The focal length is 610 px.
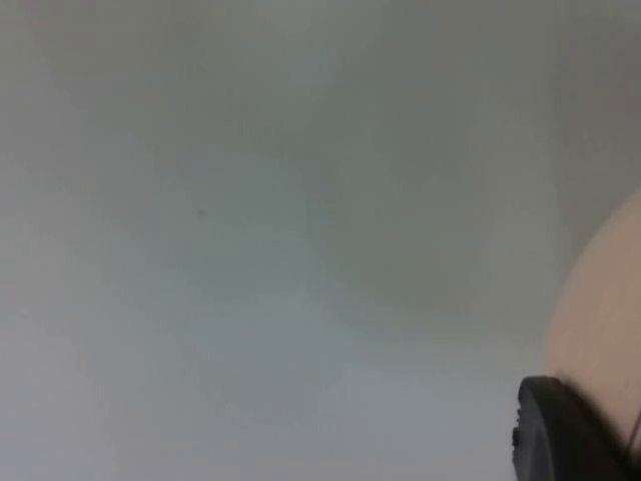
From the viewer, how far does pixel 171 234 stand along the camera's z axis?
214 millimetres

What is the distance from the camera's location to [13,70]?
19.8 centimetres

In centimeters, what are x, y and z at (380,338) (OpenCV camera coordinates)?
(2.1, 3.2, 22.9)

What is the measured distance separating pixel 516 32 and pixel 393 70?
1.70 inches

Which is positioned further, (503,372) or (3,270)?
(503,372)

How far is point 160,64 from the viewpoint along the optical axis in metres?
0.20

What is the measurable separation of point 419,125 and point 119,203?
10.5cm

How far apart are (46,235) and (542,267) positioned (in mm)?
176

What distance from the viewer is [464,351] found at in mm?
233

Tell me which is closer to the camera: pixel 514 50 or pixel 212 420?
pixel 514 50

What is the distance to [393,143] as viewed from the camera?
21.0 cm

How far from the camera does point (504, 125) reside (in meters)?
0.21

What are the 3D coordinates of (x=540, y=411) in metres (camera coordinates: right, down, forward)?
(0.036, 0.027, 0.103)

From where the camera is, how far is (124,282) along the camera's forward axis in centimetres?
21.6

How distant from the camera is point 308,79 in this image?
20.7 cm

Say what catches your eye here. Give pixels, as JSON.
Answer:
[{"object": "pale bowl wall", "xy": [606, 332]}]

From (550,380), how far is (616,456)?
0.095ft
